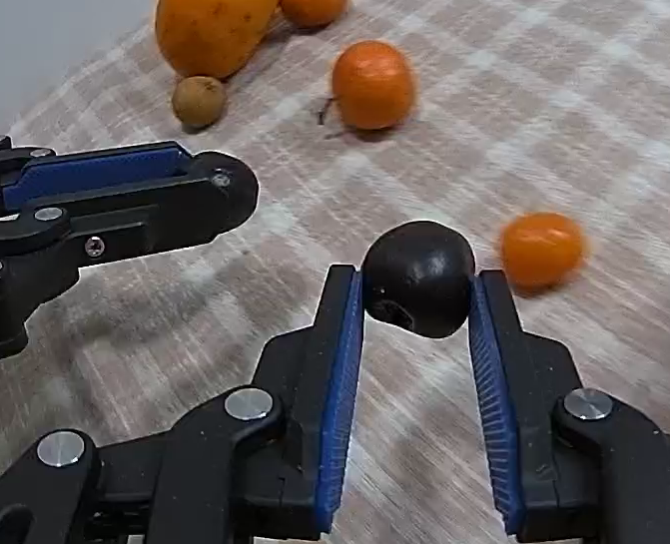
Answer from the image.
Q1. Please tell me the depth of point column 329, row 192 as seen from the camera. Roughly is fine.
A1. 25 centimetres

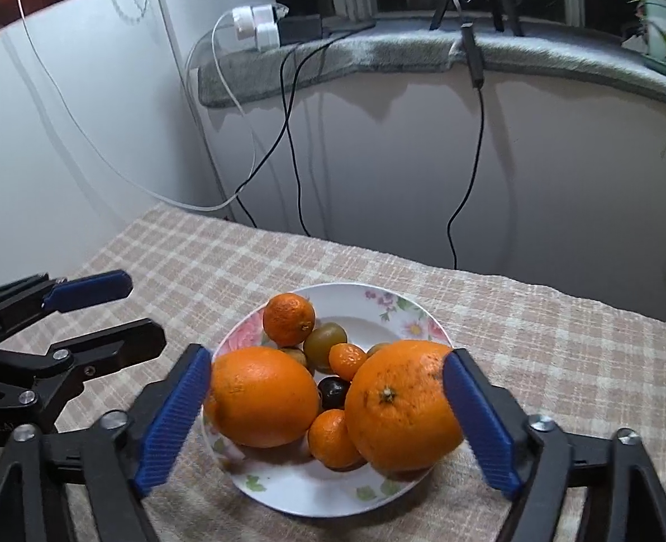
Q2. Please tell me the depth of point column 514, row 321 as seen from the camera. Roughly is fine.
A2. 26 centimetres

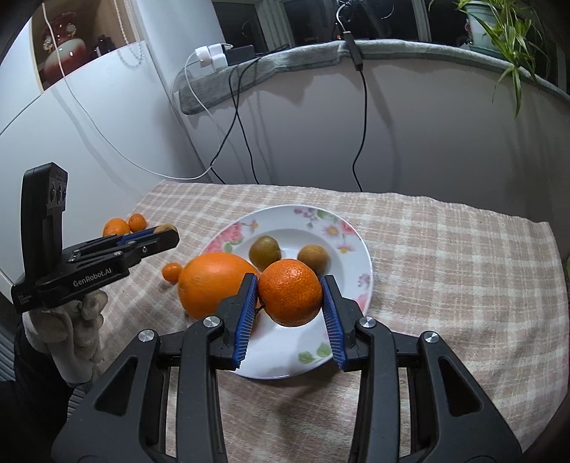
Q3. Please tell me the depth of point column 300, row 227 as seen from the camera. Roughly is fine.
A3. 24 centimetres

